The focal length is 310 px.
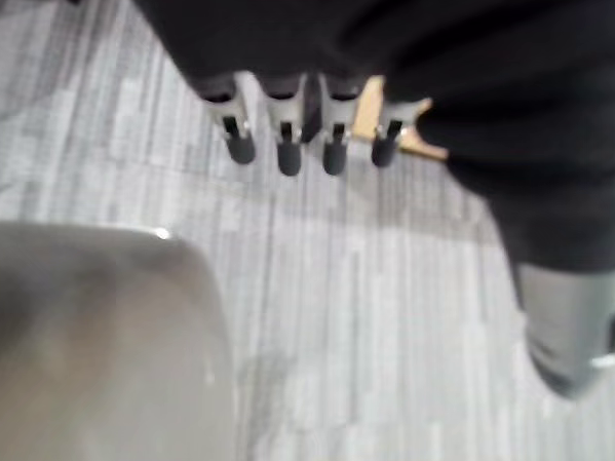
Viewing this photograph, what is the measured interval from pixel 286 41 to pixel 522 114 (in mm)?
46

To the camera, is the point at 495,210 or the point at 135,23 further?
the point at 135,23

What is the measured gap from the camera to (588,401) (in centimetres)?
67.9

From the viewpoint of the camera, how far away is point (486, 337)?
598 mm

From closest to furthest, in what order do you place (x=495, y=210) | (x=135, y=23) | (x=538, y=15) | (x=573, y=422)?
1. (x=538, y=15)
2. (x=495, y=210)
3. (x=135, y=23)
4. (x=573, y=422)

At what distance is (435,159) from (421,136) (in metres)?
0.625

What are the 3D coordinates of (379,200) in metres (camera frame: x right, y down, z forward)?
(0.134, -0.056, 0.570)

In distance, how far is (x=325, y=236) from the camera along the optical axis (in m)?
0.513

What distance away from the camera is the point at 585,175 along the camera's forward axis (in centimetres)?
5.4

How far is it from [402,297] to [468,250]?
0.661 feet

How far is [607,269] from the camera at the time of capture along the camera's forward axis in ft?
0.254

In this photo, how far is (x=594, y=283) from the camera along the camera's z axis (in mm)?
84

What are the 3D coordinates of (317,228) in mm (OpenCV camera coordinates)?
(18, -4, 511)

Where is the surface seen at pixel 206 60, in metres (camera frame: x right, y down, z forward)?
(-0.026, -0.045, 0.085)

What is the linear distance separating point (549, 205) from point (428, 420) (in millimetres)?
576

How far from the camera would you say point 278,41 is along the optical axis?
0.068m

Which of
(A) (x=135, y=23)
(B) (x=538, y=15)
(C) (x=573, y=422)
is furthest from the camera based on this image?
(C) (x=573, y=422)

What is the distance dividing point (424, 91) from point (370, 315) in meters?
0.492

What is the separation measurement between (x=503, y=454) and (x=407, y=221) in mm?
477

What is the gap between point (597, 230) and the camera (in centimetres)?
6.7

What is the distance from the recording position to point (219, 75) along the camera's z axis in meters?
0.094

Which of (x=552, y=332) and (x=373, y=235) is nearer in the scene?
(x=552, y=332)

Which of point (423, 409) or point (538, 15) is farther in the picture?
point (423, 409)
